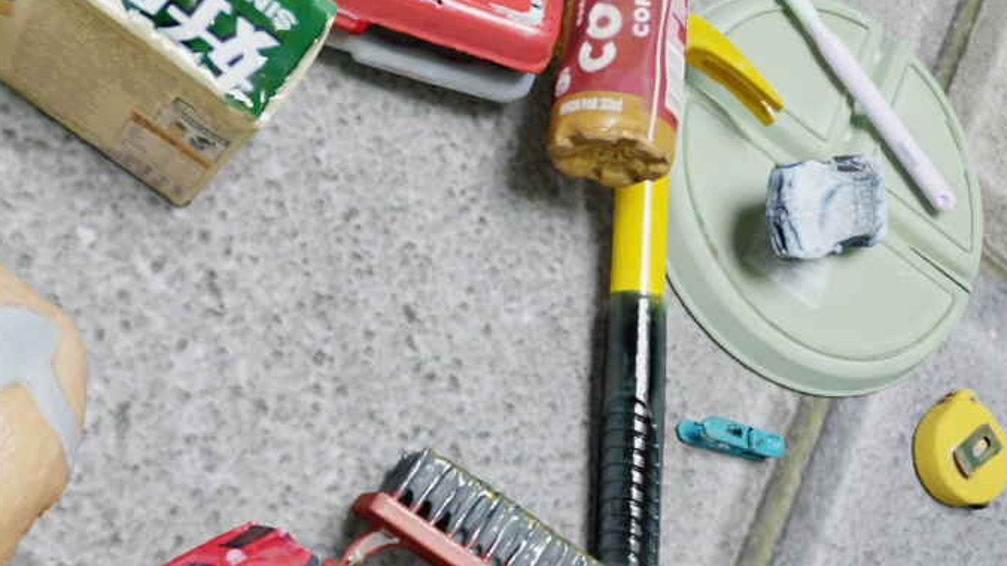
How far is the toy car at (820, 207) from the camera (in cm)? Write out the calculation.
Opposite edges: (766, 207), (887, 207)
Physical size: about 6.0 cm
Apparent size = 887 - 766 = 121 px
Focal length: about 1370 px
Distance from the camera = focal length * physical size / apparent size = 1370 * 6.0 / 121 = 67.9 cm
